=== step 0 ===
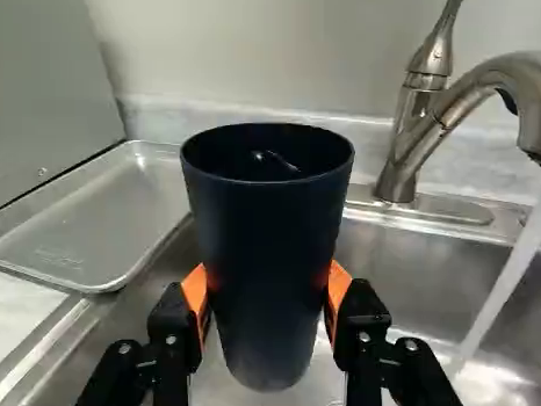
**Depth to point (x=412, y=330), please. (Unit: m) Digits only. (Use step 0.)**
0.430

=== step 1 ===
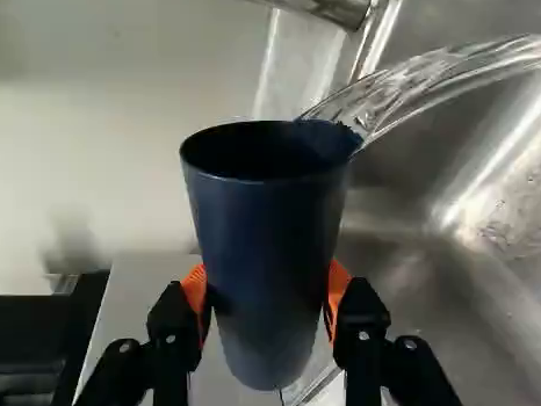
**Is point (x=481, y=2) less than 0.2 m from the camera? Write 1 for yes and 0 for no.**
0

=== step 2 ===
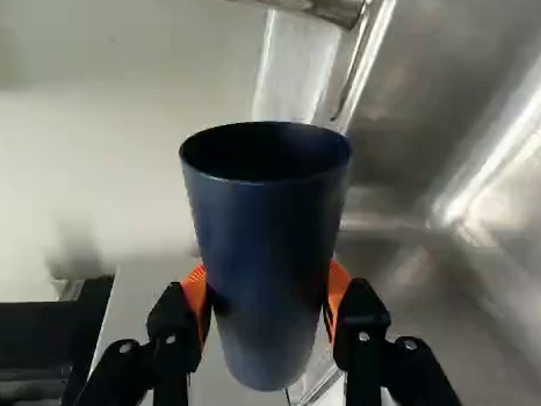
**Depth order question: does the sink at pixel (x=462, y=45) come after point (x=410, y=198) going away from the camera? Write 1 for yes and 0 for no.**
0

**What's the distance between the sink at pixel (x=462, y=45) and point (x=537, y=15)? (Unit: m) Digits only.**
0.074

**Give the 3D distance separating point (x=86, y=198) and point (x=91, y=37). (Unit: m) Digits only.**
0.289

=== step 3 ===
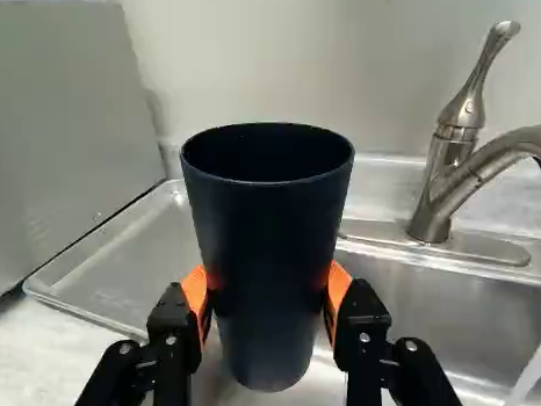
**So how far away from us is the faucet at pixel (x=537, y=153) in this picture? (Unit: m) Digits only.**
0.207

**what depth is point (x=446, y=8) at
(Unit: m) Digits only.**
0.370

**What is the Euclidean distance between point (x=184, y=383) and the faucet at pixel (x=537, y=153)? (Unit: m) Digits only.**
0.274

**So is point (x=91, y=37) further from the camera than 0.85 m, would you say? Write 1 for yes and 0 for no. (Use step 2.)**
0

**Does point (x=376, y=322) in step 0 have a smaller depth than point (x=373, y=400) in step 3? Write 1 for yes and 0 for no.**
0

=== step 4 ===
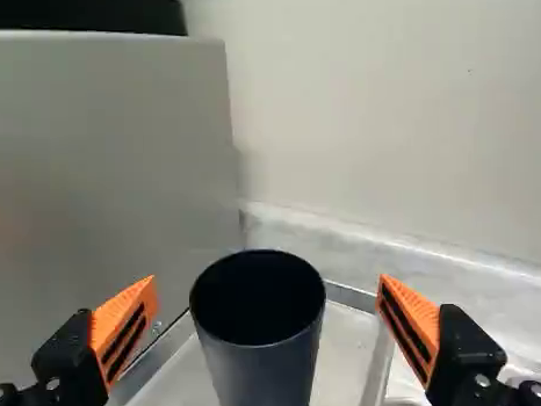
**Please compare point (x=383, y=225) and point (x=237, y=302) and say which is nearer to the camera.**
point (x=237, y=302)

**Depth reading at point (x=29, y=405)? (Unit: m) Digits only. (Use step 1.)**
0.461

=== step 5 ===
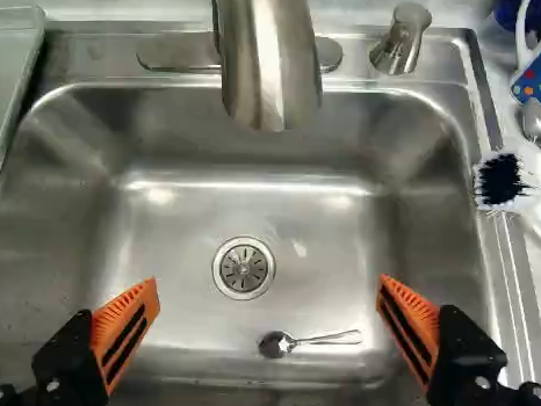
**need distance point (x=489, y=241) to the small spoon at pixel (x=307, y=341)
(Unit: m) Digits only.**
0.283

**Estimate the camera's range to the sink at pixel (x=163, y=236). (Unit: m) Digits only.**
0.494

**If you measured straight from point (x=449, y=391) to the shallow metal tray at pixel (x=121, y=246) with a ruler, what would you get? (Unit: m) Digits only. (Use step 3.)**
0.457

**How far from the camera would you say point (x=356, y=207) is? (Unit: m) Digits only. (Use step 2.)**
0.436

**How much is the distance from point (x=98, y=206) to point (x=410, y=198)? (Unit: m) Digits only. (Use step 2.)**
0.571

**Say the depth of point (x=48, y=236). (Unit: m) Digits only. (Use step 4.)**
0.188

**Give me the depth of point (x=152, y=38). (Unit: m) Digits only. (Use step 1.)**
0.401

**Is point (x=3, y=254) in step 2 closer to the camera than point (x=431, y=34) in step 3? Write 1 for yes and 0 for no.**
0

